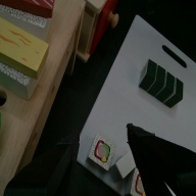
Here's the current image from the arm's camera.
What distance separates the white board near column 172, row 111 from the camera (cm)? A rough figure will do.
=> Around 36 centimetres.
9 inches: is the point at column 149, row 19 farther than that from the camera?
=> Yes.
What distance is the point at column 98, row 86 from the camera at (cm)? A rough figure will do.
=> Close to 33 centimetres.
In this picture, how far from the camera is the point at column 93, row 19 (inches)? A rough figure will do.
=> Its depth is about 11 inches.
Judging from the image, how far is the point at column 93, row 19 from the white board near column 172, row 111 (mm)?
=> Estimated: 232 millimetres.
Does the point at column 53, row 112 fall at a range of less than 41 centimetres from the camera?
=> Yes.
